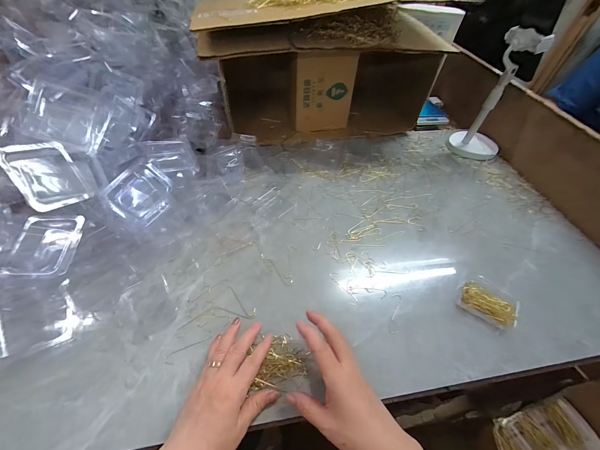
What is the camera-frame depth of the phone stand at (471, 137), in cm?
62.0
